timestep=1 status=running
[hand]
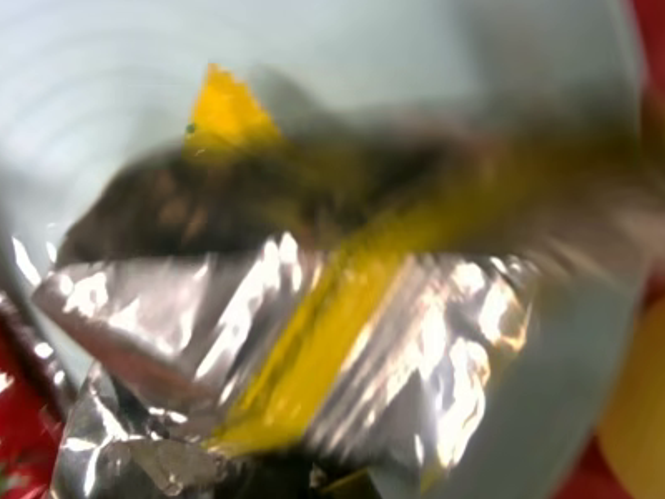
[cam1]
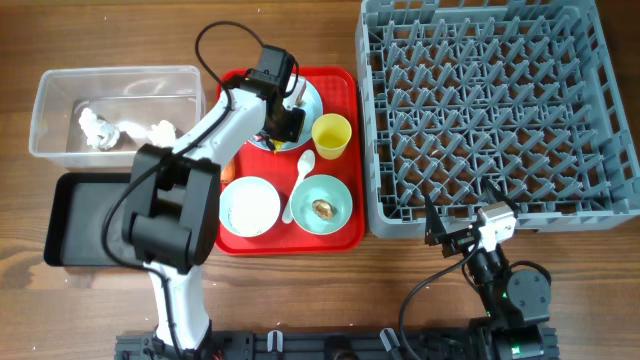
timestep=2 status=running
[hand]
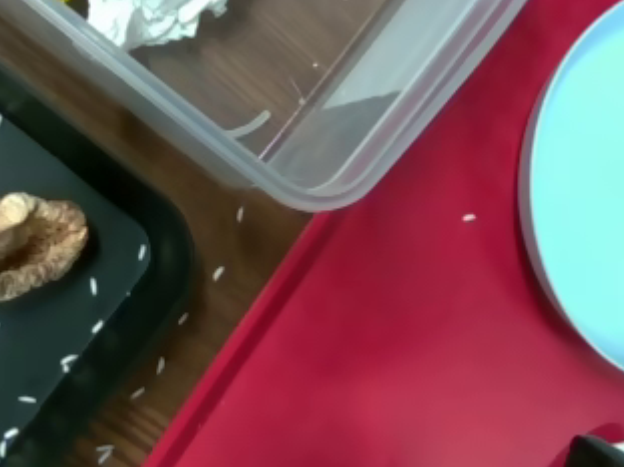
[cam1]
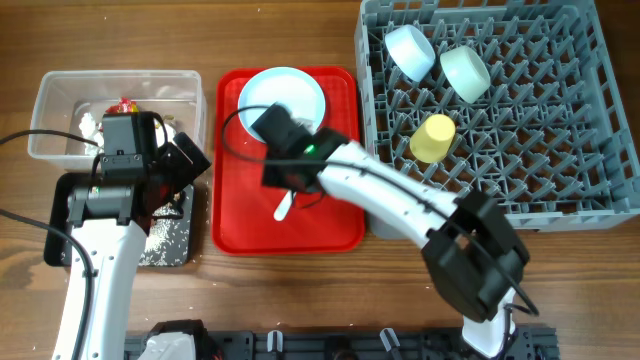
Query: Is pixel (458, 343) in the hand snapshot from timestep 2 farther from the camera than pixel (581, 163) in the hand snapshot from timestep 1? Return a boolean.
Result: true
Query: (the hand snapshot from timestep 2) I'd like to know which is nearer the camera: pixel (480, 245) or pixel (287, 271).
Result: pixel (287, 271)
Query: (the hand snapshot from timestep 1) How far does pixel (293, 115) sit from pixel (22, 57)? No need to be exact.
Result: about 5 cm
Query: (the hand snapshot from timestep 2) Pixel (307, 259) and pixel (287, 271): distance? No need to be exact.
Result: about 1 cm
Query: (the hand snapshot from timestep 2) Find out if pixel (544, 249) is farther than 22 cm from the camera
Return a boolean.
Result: true
